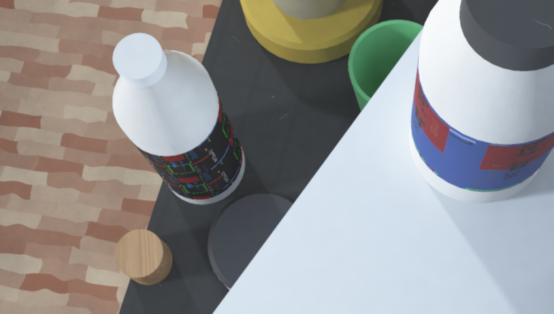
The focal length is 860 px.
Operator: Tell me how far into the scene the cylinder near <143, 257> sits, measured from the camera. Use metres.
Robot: Looks like 0.663 metres.
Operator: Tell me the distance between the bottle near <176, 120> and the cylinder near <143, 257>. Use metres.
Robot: They're about 0.156 metres apart.
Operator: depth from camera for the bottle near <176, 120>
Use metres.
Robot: 0.550 metres from the camera.
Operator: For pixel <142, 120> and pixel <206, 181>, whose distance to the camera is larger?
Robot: Pixel <206, 181> is the more distant one.
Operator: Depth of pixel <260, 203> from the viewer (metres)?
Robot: 0.665 metres from the camera.
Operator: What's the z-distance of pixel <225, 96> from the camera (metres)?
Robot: The depth is 0.734 metres.
